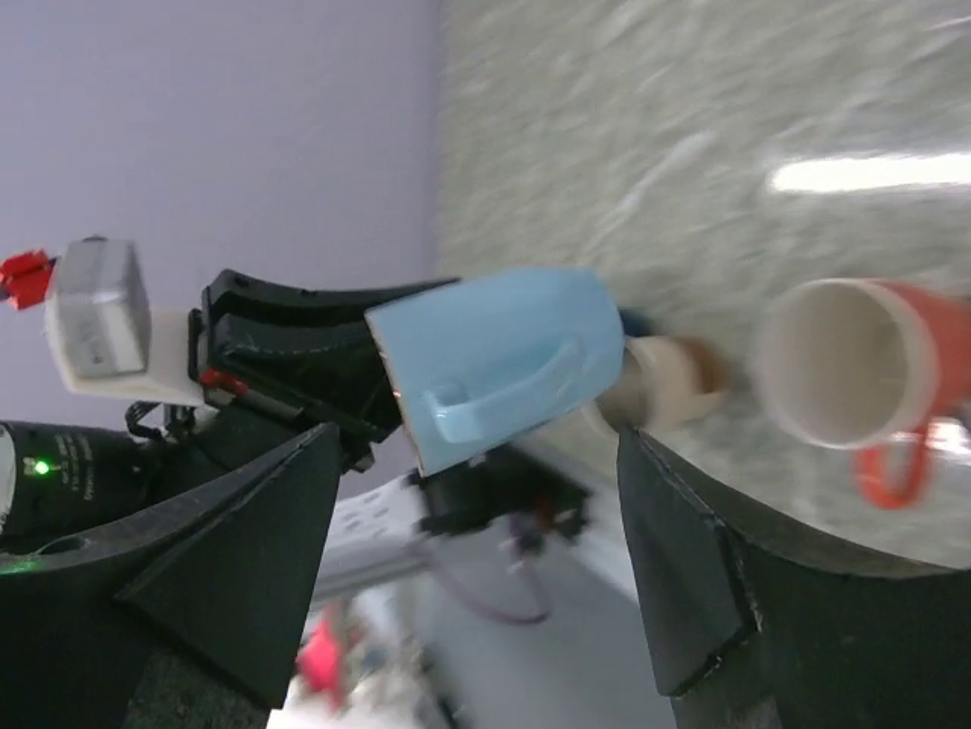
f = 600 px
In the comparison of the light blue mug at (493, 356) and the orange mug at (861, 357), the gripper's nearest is the light blue mug.
